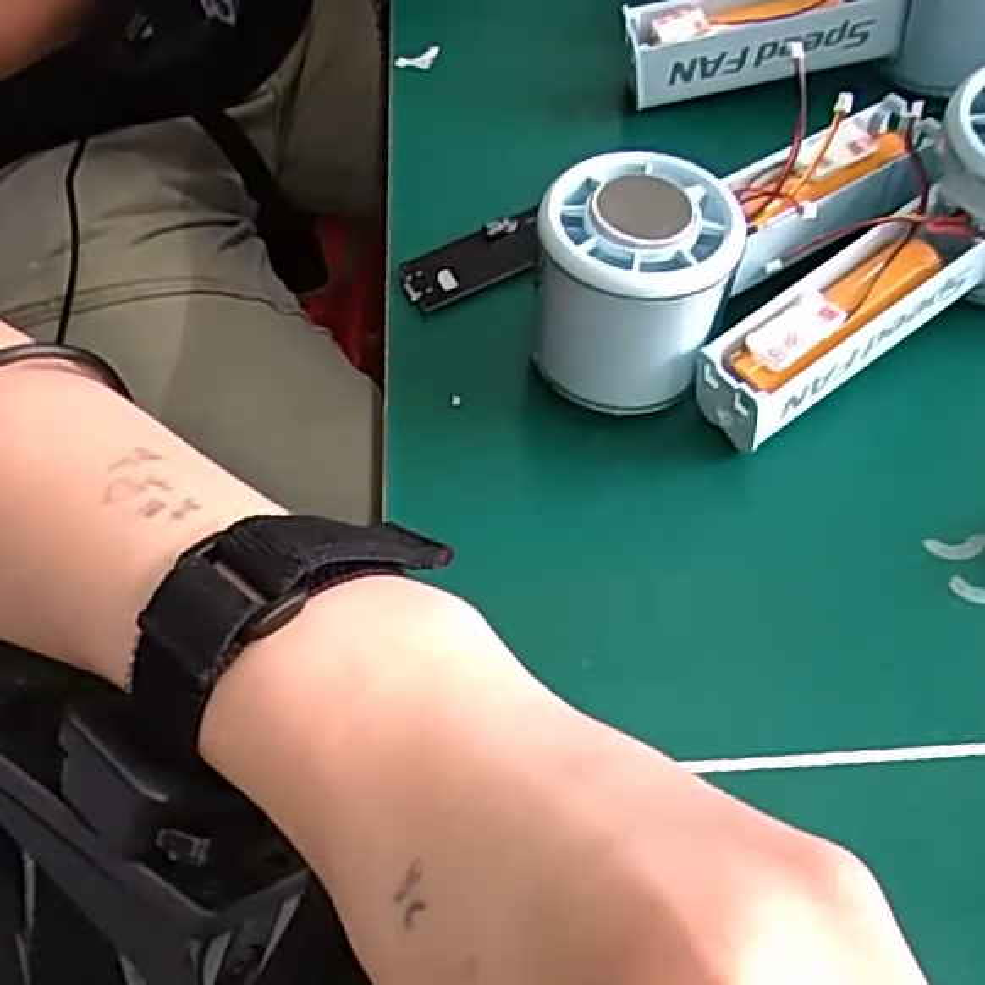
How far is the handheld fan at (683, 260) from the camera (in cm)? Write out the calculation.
Edge pixels: (537, 268), (916, 192)
Real size ~ 12.2 cm
Apparent size = sqrt((916 - 537)**2 + (268 - 192)**2) = 387 px
Focal length ~ 1030 px
Distance = focal length * real size / apparent size = 1030 * 12.2 / 387 = 32.5 cm
